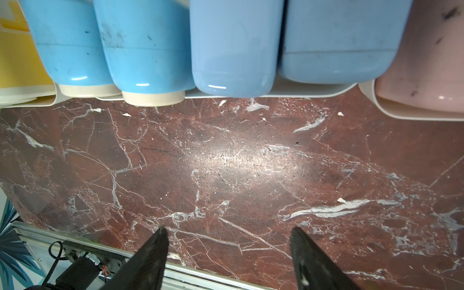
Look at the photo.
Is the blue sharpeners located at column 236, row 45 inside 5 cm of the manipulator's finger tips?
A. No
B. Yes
A
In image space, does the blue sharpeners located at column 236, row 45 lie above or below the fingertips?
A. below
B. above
B
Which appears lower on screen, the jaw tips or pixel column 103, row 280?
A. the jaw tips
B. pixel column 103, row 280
B
